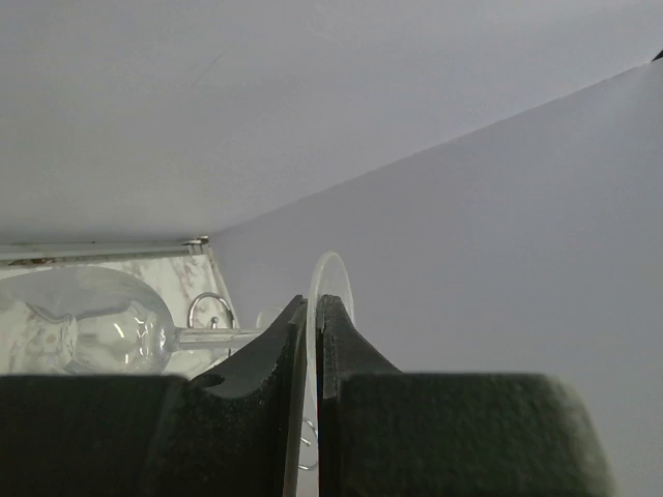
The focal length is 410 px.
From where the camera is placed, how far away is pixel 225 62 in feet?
1.010

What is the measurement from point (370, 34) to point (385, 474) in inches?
14.40

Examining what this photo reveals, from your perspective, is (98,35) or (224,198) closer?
(98,35)

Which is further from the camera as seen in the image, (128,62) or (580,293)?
(580,293)

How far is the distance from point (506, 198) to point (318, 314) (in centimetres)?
73.9

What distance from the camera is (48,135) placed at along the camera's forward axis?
33.0 centimetres

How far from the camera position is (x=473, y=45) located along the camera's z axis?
415 millimetres

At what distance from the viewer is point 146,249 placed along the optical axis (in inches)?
30.62

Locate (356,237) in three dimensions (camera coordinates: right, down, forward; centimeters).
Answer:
(4.6, -3.5, 86.2)

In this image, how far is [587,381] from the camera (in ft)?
2.430

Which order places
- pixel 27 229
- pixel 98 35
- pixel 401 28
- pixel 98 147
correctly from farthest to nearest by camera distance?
pixel 27 229, pixel 98 147, pixel 401 28, pixel 98 35

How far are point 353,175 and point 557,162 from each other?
38.3 centimetres

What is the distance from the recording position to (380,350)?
86.0 centimetres

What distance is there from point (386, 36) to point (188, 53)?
167mm

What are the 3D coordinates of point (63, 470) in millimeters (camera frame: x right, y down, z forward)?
(-20, 16, 29)

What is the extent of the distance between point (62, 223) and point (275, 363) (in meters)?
0.588

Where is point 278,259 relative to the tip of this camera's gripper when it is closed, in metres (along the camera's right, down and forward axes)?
(-0.122, -0.006, 0.771)

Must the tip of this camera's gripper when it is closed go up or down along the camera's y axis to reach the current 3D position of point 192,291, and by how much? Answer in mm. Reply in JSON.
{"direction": "down", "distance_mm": 59}

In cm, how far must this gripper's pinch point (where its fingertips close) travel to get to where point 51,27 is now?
22.4

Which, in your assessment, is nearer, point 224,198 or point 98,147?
point 98,147

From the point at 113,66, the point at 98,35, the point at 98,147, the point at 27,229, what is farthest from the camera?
the point at 27,229

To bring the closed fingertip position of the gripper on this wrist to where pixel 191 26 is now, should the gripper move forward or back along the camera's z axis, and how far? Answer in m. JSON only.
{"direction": "forward", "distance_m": 0.110}

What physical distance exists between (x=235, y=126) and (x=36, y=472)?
0.433 meters

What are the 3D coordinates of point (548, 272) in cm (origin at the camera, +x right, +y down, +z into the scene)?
(39.9, 3.5, 75.5)

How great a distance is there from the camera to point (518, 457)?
0.030 metres

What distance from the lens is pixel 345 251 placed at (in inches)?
34.31

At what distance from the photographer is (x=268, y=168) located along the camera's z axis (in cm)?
60.9
